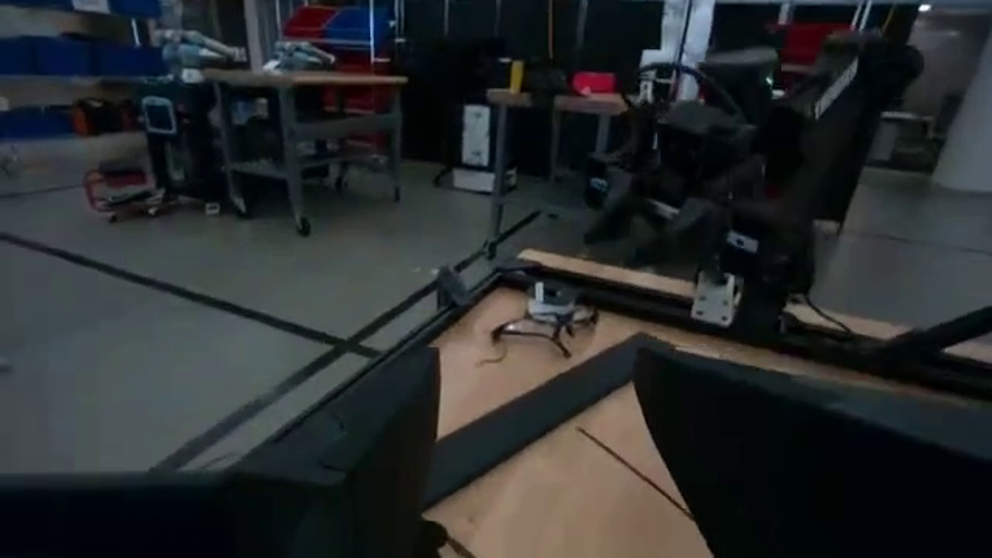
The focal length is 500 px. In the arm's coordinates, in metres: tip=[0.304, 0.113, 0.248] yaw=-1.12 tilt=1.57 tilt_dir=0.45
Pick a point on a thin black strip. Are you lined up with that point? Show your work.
Thin black strip: at (580, 428)
Going straight down, the gripper lands: below the picture
Offset right in the picture ≈ 0.085 m
Offset up in the picture ≈ 0.301 m
Picture right, in the arm's axes = (cos(yaw), sin(yaw)) = (cos(-1.12), sin(-1.12)) = (0.436, -0.900)
Picture up, in the arm's axes = (-sin(yaw), cos(yaw)) = (0.900, 0.436)
Move = offset right · picture right + offset up · picture up = 0.085 · (0.436, -0.900) + 0.301 · (0.900, 0.436) = (0.308, 0.055) m
Target = tip + move = (0.304, 0.113) + (0.308, 0.055) = (0.612, 0.168) m
Length of the move = √(0.308² + 0.055²) = 0.313 m
Lined up (within 0.02 m)? 0.313 ≥ 0.02, so no
